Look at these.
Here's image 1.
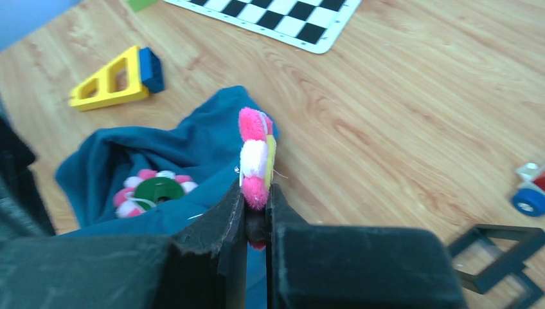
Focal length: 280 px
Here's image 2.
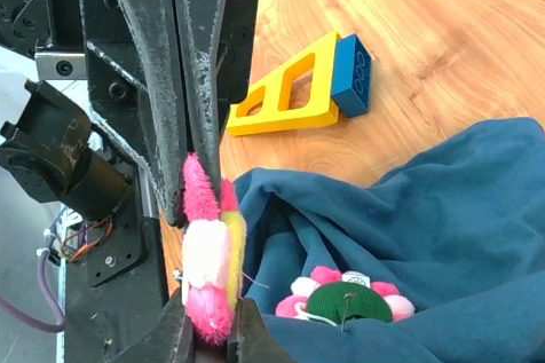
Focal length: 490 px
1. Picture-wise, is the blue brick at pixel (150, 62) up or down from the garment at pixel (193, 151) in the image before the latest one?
Up
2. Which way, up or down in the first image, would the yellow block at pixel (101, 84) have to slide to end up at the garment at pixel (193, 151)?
Down
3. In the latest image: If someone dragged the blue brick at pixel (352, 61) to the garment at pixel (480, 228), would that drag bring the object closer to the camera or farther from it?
Closer
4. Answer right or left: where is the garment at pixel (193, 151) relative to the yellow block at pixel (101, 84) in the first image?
Right
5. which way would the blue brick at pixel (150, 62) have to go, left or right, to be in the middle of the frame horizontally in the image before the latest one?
Right
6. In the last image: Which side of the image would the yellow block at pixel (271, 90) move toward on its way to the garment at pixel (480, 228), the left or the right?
Right
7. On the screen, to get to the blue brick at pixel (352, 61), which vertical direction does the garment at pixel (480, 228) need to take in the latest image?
Up
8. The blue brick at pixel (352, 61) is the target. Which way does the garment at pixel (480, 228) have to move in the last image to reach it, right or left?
Left
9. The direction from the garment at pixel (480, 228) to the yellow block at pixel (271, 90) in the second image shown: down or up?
Up
